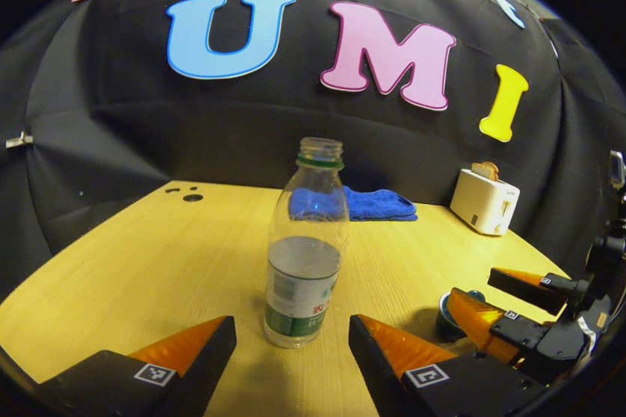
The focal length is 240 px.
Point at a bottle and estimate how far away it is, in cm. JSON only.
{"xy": [308, 220], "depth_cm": 15.9}
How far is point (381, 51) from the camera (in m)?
0.421
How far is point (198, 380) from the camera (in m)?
0.079
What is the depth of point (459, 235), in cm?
49.2
